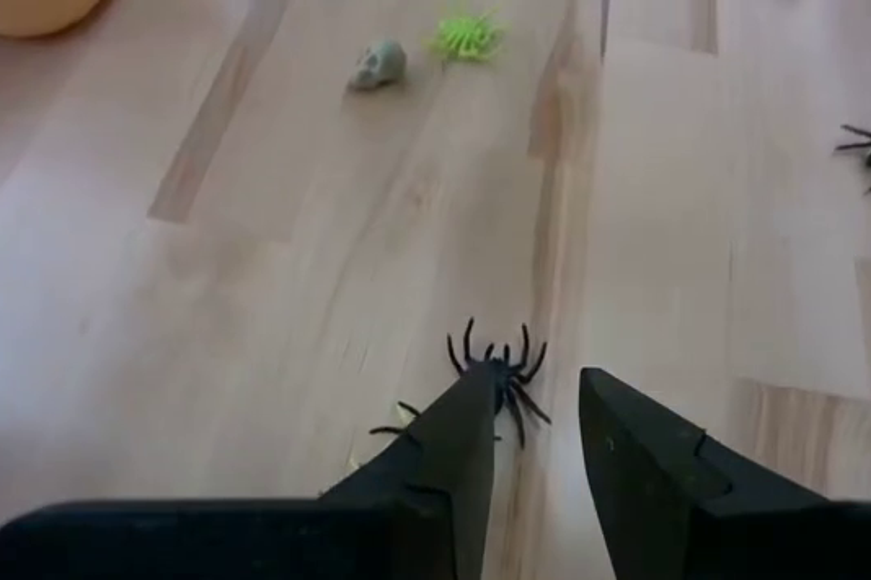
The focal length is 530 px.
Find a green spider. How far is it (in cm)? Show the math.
Pixel: (472, 35)
Endpoints: (433, 39), (499, 39)
Size in pixels = 499 - 433 = 66 px
Actual size ~ 2.5 cm
Distance from the camera = focal length * actual size / size in pixels = 530 * 2.5 / 66 = 20.1 cm
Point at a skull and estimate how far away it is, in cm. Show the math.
Pixel: (375, 67)
Endpoints: (350, 81), (405, 54)
Size in pixels = sqrt((405 - 350)**2 + (81 - 54)**2) = 61 px
Actual size ~ 2.1 cm
Distance from the camera = focal length * actual size / size in pixels = 530 * 2.1 / 61 = 18.2 cm
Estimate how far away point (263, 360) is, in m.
0.14
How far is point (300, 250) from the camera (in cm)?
15.4
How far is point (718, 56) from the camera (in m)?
0.20
